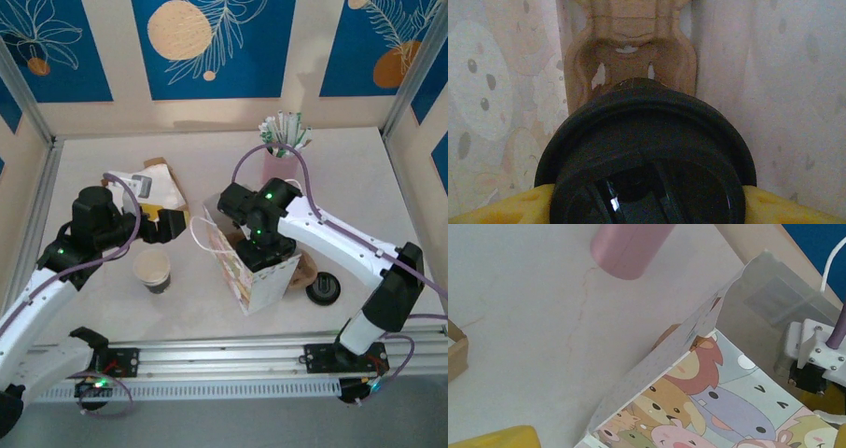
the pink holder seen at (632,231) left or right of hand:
left
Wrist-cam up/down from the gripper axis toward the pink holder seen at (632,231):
up
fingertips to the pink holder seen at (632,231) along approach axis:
38.7 cm
